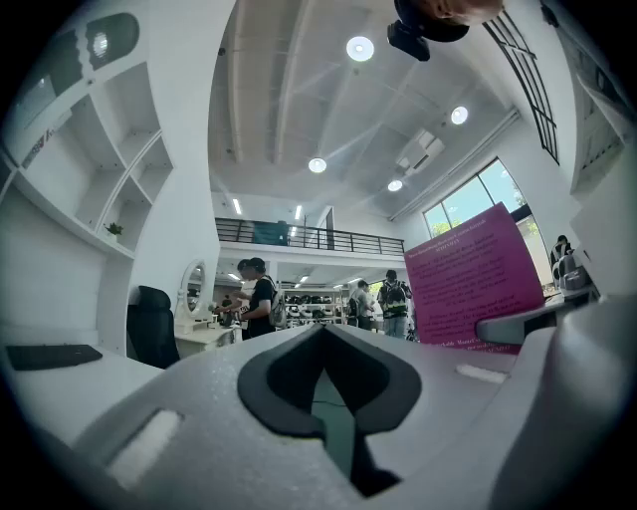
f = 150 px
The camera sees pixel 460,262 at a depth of 15.4 centimetres.
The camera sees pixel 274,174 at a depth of 459.9 centimetres.
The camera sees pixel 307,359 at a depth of 8.2 centimetres.
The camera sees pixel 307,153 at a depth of 410.5 centimetres.
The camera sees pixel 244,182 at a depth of 458.0 centimetres.
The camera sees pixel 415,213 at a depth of 499.7 centimetres.
